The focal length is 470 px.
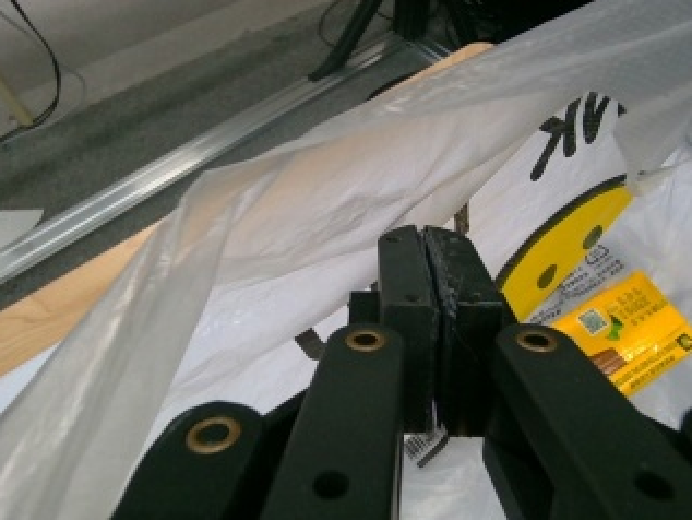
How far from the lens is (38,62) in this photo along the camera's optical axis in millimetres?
1468

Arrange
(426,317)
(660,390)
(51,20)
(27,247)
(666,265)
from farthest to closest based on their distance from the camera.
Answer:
(51,20) > (27,247) > (666,265) > (660,390) > (426,317)

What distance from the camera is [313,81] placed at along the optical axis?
140.7cm

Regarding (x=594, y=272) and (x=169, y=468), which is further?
(x=594, y=272)

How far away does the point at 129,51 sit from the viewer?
1504 mm

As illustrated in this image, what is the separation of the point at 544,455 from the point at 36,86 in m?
1.73

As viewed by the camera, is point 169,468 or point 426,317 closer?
point 169,468

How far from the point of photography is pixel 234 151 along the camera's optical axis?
1285 mm

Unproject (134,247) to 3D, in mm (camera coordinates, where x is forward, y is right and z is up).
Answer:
(361, -157, 9)

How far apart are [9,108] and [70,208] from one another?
382 millimetres

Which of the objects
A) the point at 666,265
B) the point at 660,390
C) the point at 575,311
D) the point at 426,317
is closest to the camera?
the point at 426,317

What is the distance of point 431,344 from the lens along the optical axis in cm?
8.2

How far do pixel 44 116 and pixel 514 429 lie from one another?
1.61 meters

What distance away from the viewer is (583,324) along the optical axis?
18.9 centimetres

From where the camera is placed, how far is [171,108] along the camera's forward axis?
4.506ft

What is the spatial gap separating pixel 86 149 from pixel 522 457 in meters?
1.46

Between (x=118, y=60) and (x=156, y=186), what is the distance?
1.805 feet

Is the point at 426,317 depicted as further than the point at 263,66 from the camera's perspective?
No

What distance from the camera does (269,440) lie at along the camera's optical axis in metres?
0.06

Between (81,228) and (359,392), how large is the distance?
1266 millimetres

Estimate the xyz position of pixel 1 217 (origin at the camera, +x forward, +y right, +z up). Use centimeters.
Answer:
(119.2, -84.0, 10.4)

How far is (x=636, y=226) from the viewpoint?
0.34m

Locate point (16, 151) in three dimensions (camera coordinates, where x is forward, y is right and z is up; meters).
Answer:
(1.301, -0.877, 0.289)
